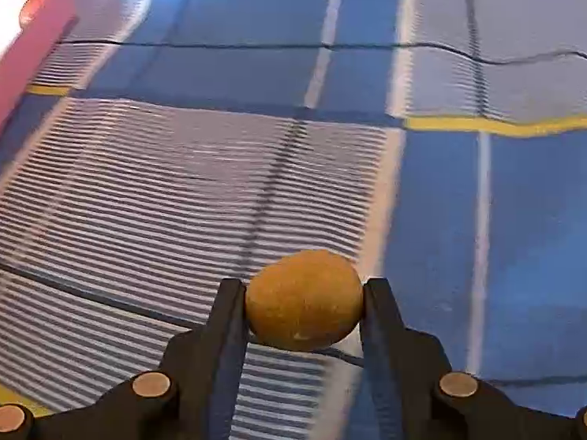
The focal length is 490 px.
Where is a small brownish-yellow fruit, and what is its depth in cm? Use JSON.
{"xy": [304, 299], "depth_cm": 10.8}
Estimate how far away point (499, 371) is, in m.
0.13
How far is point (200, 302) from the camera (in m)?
0.15
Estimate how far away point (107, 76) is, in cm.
25.5
